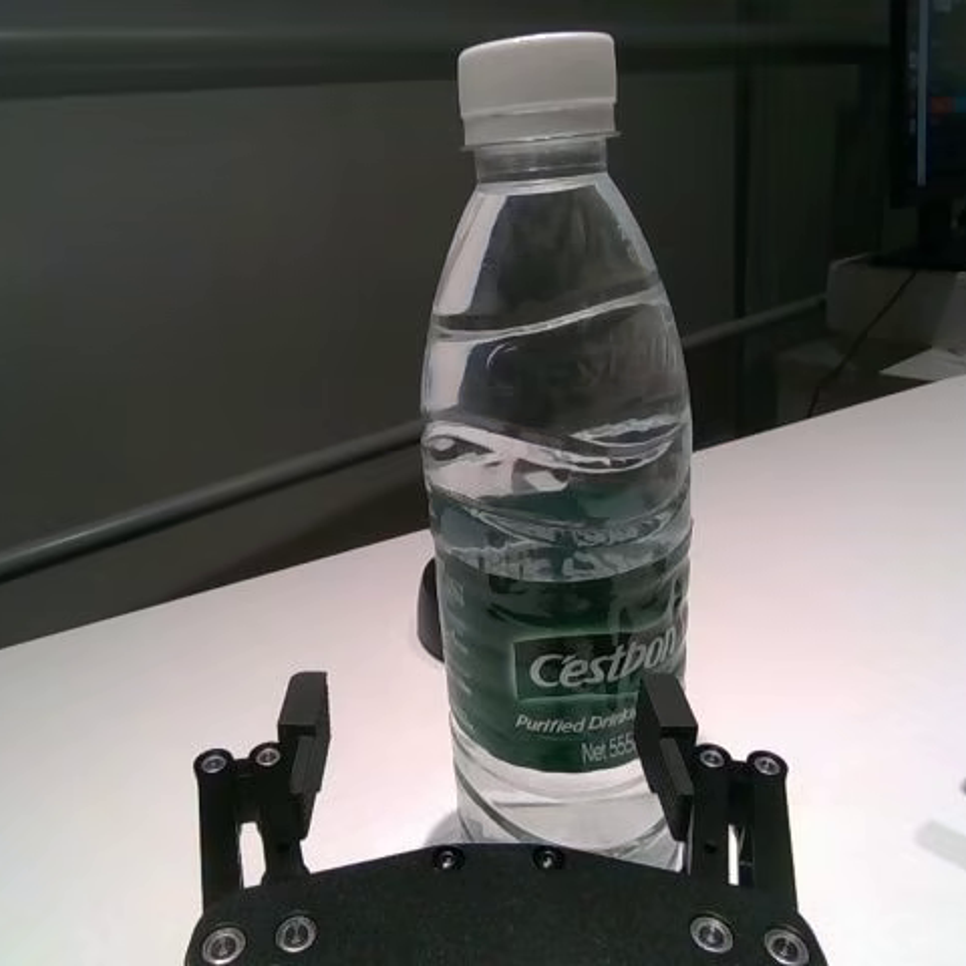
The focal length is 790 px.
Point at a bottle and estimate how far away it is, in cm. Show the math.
Location: (562, 465)
Edge pixels: (420, 448), (690, 451)
Size in the image = sqrt((690 - 420)**2 + (451 - 448)**2) = 270 px
Physical size ~ 6.1 cm
Depth = focal length * physical size / size in the image = 790 * 6.1 / 270 = 17.8 cm
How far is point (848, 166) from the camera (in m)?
1.209
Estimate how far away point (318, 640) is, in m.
0.384
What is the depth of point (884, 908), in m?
0.223
